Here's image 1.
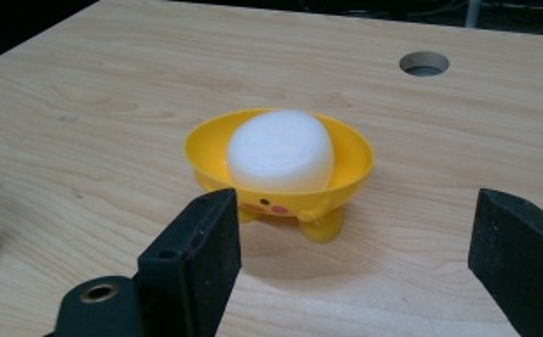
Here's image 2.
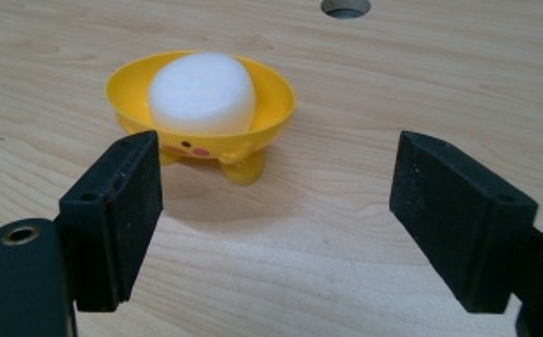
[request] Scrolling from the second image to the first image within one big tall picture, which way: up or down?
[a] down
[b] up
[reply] [b] up
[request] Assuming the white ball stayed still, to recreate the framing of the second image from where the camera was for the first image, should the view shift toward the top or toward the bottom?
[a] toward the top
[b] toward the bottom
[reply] [b] toward the bottom
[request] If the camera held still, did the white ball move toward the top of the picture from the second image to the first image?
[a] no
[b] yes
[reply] [a] no
